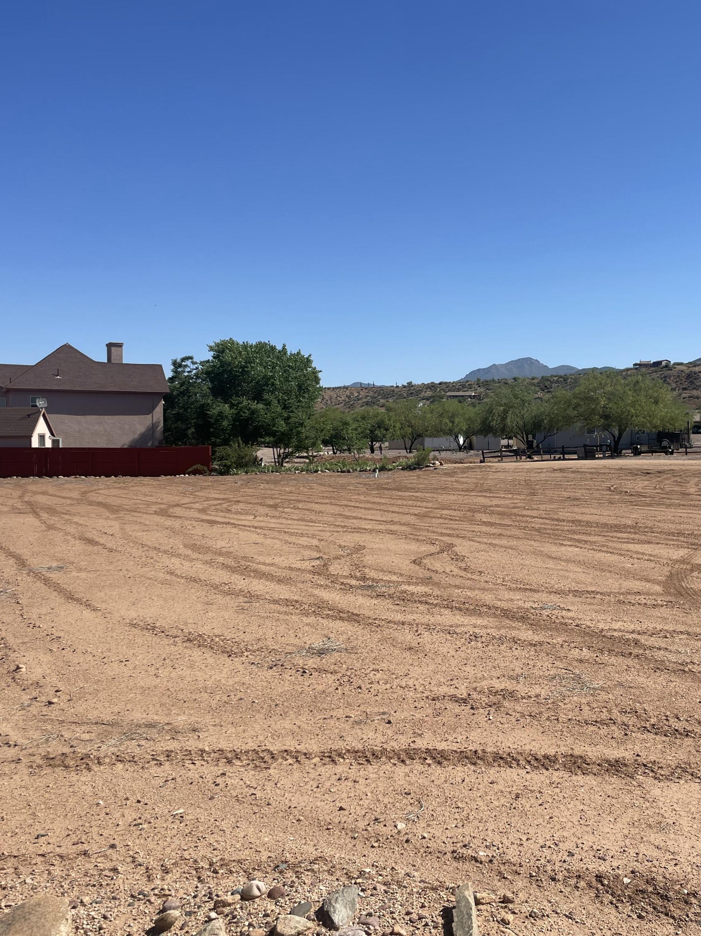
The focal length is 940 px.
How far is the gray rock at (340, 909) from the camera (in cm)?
297.0
